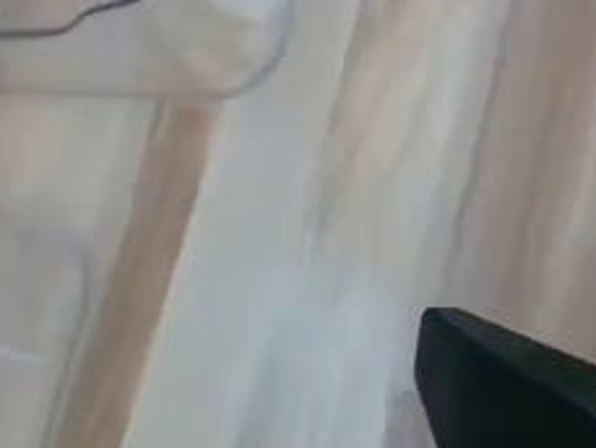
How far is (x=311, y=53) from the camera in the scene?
0.342m

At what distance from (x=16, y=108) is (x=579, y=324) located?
0.801 ft

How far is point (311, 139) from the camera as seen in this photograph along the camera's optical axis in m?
0.335

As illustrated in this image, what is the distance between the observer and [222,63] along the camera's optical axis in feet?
1.152

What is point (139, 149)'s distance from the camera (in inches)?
13.87

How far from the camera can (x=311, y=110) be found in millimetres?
337

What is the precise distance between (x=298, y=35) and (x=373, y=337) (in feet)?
0.403

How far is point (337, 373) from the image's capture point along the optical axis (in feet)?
1.031

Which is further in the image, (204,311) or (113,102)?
(113,102)

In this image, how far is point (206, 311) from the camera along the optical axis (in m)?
0.331

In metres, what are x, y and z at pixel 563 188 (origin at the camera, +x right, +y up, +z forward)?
(0.086, 0.012, 0.310)

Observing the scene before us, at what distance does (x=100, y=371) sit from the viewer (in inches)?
13.23

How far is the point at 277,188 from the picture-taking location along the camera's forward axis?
1.098 feet

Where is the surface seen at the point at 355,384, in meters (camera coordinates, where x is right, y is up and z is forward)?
(0.018, -0.056, 0.312)

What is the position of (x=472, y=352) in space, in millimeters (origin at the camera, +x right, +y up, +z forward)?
(18, -14, 100)

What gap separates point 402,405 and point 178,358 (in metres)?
0.084

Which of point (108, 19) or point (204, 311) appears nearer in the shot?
point (204, 311)

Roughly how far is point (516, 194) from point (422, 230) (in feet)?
0.108

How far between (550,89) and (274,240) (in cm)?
10.9

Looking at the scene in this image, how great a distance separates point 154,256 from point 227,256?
3.1 cm
